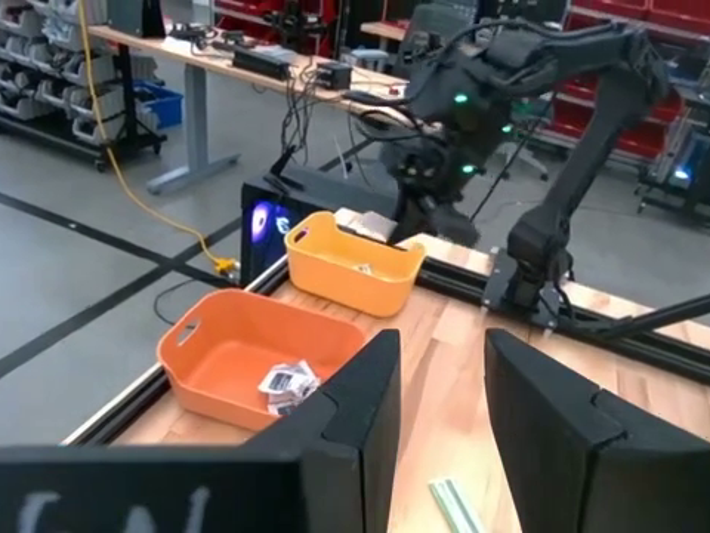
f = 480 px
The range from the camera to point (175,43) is 233.2 centimetres.
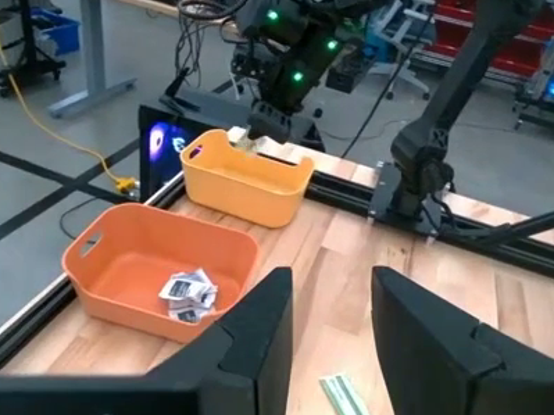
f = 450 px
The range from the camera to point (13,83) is 257.8 centimetres.
